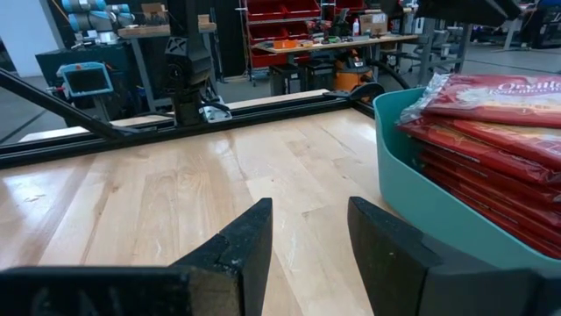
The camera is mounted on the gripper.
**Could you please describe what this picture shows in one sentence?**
A dark two-fingered gripper is held over a light wooden table, with a teal container of red plastic packages on the right and a workshop with red shelving in the background.

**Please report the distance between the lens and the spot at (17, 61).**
about 394.7 centimetres

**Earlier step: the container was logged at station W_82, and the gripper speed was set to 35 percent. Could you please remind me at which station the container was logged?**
Station W_82.

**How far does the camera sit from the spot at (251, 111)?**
about 61.8 centimetres

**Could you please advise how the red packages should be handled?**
Grip gently, to avoid tearing the plastic.

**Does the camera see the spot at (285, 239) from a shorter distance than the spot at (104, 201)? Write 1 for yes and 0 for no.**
1

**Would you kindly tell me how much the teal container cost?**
Sorry, the photo can't show its price.

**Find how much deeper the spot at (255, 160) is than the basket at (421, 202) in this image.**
about 18.8 centimetres

